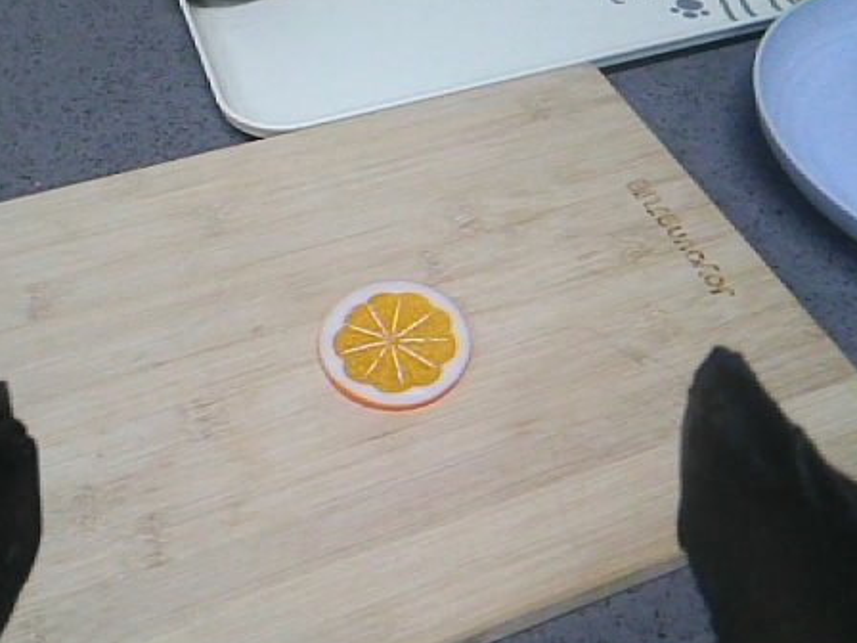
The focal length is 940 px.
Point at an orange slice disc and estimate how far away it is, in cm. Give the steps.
Pixel: (393, 339)
Edges: (320, 345), (469, 345)
Size in the image = 469 - 320 = 149 px
Real size ≈ 5.6 cm
Distance = focal length × real size / size in the image = 940 × 5.6 / 149 = 35.3 cm
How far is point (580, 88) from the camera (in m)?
0.458
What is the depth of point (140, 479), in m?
0.318
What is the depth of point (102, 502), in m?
0.312
